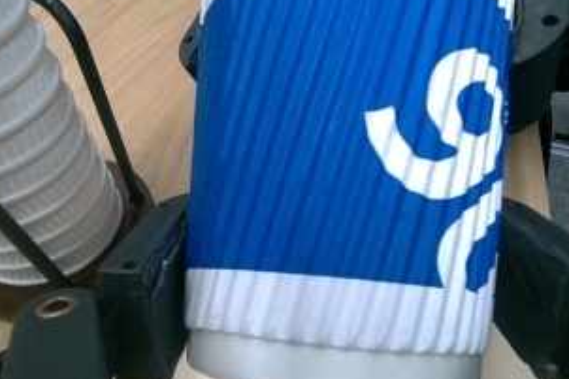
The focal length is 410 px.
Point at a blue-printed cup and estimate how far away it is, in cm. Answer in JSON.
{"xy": [355, 57], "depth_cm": 5.9}
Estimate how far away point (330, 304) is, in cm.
6.0
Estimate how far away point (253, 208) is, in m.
0.064
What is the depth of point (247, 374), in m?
0.062
